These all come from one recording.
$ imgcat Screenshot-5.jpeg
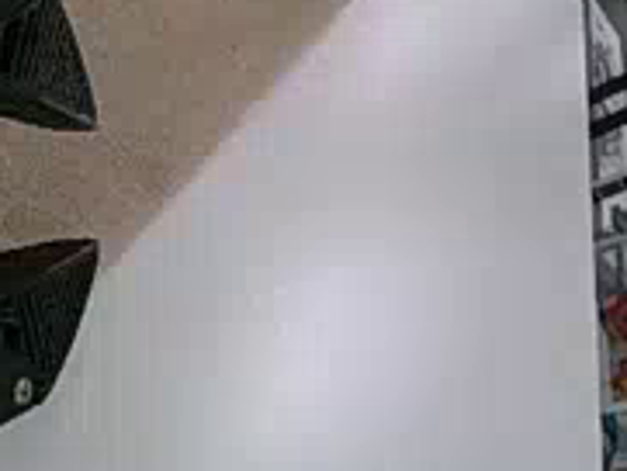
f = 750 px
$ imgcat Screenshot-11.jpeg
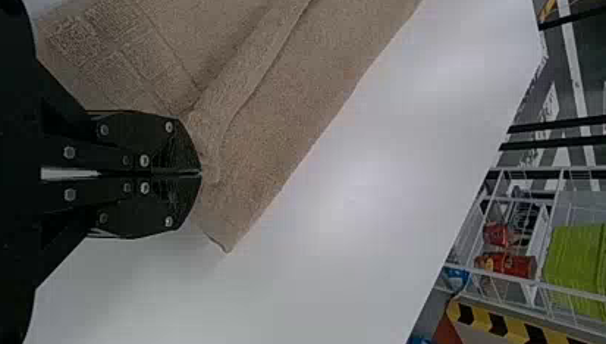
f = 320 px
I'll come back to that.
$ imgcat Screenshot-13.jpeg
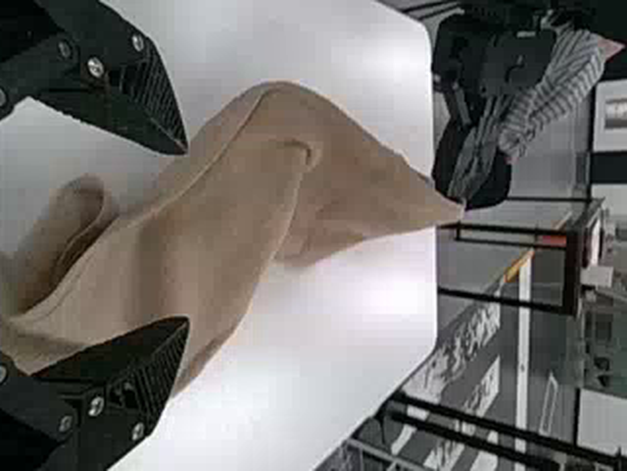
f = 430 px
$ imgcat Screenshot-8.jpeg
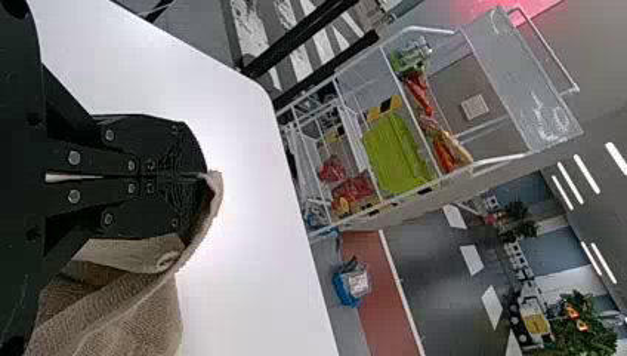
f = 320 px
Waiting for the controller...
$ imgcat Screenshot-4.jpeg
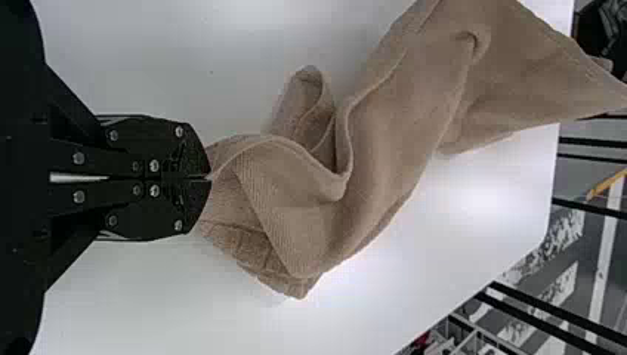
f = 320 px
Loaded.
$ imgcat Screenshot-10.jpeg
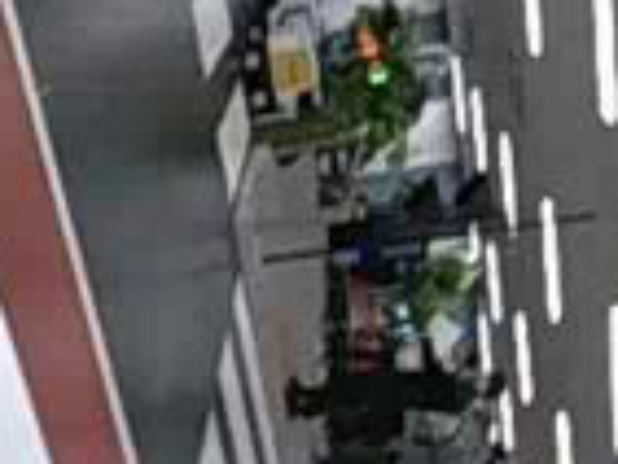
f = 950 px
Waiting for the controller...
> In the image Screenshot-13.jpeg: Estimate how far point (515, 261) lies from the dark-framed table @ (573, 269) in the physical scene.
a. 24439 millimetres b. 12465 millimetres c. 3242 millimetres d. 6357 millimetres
c
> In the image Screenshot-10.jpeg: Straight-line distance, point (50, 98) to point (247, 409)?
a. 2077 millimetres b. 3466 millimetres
b
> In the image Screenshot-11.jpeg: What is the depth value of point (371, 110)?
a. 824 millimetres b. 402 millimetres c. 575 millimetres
b
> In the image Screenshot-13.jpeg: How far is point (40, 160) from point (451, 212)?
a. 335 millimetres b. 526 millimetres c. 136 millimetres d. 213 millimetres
a
